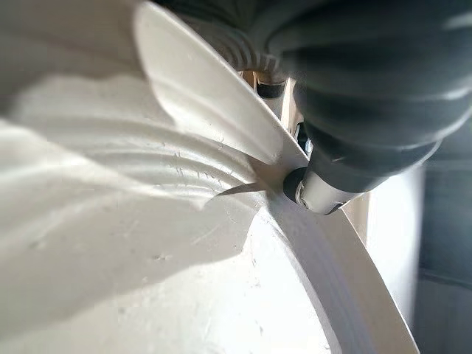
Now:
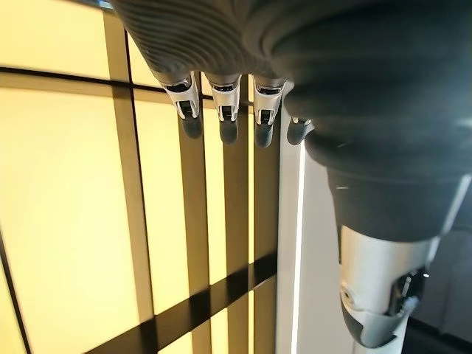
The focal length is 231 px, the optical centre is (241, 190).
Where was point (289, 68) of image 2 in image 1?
on the gripper
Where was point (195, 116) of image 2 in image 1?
moved
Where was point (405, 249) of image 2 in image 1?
moved
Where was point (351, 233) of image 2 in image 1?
on the gripper
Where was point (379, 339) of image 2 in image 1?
on the gripper
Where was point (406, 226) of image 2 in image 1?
on the gripper
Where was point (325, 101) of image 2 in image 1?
on the gripper
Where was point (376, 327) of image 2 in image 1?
moved
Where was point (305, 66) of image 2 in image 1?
on the gripper
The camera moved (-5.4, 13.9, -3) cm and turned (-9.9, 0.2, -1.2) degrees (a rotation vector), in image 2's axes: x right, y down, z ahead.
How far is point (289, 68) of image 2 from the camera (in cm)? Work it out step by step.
In image 1: it moves with the camera, so can't triangulate
Estimated depth ≈ 6.5 cm
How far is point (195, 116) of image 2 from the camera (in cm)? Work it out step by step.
In image 1: it moved, so can't triangulate
Estimated depth ≈ 14.5 cm
